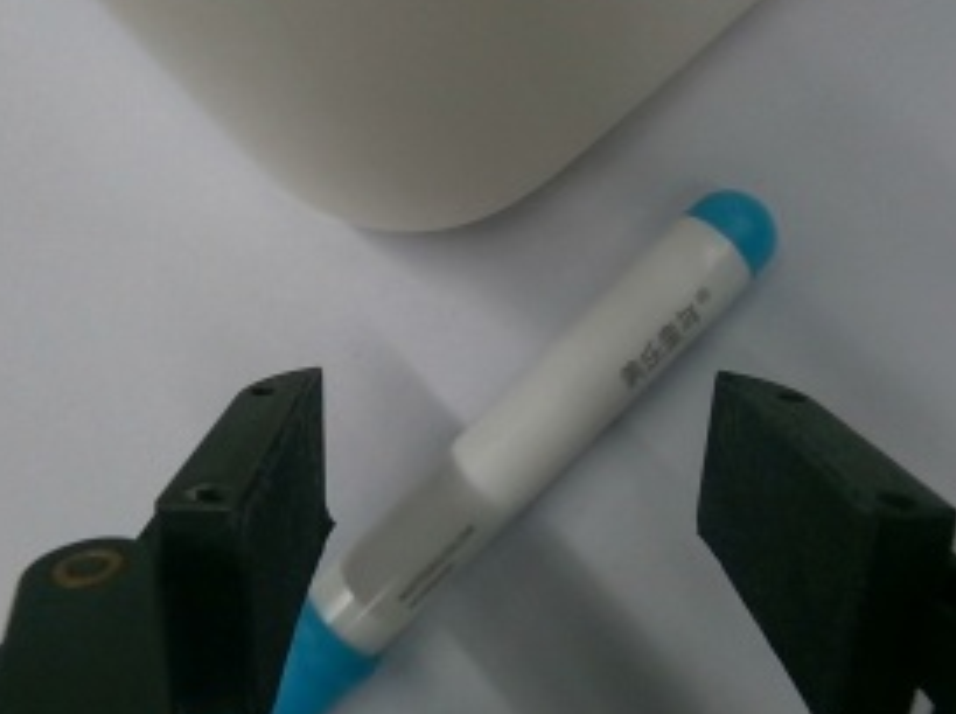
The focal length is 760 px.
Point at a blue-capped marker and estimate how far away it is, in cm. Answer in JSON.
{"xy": [695, 271], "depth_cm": 11.3}
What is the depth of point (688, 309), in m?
0.112
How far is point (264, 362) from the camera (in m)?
0.137
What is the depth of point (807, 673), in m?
0.074
